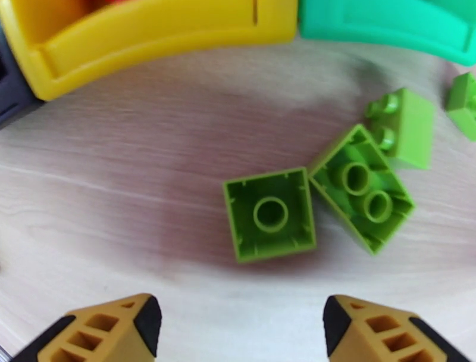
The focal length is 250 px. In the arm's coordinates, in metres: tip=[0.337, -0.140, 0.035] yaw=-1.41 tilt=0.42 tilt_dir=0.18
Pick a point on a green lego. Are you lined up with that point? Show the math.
Green lego: pixel (353, 175)
Spot straight below the gripper: (245, 279)
Error right in the image: about 0.045 m
Error up in the image: about 0.052 m
Image right, in the arm's axes = (cos(yaw), sin(yaw)) = (cos(-1.41), sin(-1.41)) = (0.160, -0.987)
Image up, in the arm's axes = (-sin(yaw), cos(yaw)) = (0.987, 0.160)
Move = error right * image right + error up * image up = 0.045 * (0.160, -0.987) + 0.052 * (0.987, 0.160) = (0.059, -0.036) m
New position = tip + move = (0.337, -0.140) + (0.059, -0.036) = (0.396, -0.176) m
Distance to move = sqrt(0.059^2 + (-0.036)^2) = 0.069 m
Lined up (within 0.02 m)? 0.069 >= 0.02, so no
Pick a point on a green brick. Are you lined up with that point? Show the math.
Green brick: pixel (402, 116)
Spot straight below the gripper: (245, 279)
Error right in the image: about 0.062 m
Error up in the image: about 0.077 m
Image right, in the arm's axes = (cos(yaw), sin(yaw)) = (cos(-1.41), sin(-1.41)) = (0.160, -0.987)
Image up, in the arm's axes = (-sin(yaw), cos(yaw)) = (0.987, 0.160)
Move = error right * image right + error up * image up = 0.062 * (0.160, -0.987) + 0.077 * (0.987, 0.160) = (0.086, -0.049) m
New position = tip + move = (0.337, -0.140) + (0.086, -0.049) = (0.423, -0.189) m
Distance to move = sqrt(0.086^2 + (-0.049)^2) = 0.099 m
Lined up (within 0.02 m)? 0.099 >= 0.02, so no
